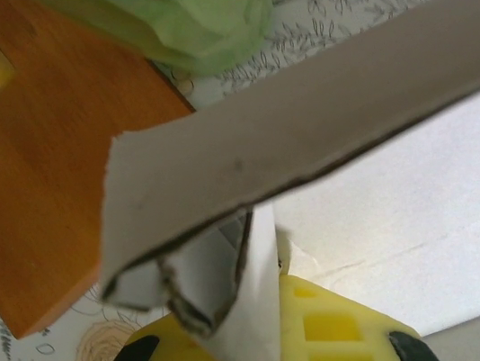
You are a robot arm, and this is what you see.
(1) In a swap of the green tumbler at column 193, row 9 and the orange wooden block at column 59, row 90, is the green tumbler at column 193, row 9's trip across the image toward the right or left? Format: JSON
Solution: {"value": "left"}
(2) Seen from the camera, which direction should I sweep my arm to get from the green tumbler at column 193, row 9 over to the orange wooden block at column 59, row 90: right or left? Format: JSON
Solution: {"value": "left"}
